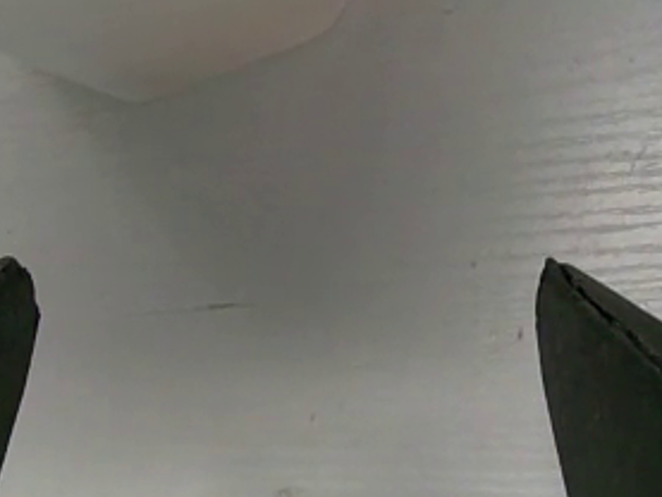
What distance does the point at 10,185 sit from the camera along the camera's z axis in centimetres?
28.3

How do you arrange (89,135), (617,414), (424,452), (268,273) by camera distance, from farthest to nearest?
(89,135), (268,273), (424,452), (617,414)

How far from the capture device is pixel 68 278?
0.270 meters

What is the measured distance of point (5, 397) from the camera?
13.8 cm

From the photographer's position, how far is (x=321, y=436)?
238mm

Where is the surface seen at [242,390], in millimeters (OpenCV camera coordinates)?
(-23, 37, 247)

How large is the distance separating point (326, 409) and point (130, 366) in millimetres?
58

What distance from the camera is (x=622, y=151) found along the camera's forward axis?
0.739 feet

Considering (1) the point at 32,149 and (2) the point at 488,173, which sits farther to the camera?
(1) the point at 32,149

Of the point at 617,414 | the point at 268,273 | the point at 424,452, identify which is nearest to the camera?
the point at 617,414

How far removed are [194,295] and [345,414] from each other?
0.175 feet

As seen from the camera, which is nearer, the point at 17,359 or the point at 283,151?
the point at 17,359

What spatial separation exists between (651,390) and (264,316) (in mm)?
156

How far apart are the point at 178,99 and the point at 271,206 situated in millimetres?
45

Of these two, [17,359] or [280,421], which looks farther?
[280,421]

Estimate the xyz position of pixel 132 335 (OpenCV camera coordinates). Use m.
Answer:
(-0.055, 0.024, 0.261)

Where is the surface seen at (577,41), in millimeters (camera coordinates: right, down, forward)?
(62, -52, 234)

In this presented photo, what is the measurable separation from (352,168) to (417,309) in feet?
0.136

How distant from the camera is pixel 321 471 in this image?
236 millimetres

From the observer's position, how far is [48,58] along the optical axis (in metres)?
0.239

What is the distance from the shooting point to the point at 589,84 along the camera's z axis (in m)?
0.231

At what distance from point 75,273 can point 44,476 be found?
5.6 centimetres

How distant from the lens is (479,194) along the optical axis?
0.772 ft
